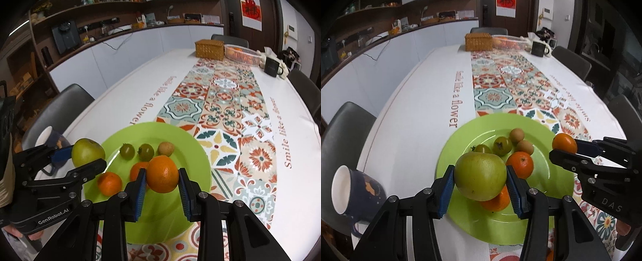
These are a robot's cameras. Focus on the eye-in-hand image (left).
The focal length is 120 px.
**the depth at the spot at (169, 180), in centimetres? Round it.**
10 centimetres.

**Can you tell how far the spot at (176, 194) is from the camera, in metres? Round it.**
0.17 metres.

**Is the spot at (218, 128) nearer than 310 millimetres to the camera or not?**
Yes.

